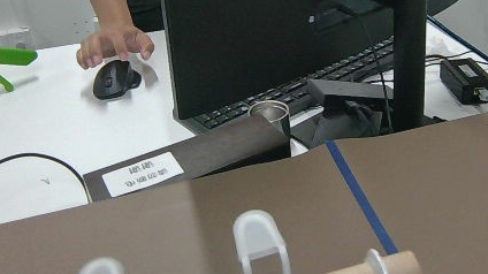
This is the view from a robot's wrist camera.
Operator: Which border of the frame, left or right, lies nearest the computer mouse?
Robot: left
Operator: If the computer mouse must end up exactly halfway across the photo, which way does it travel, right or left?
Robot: right
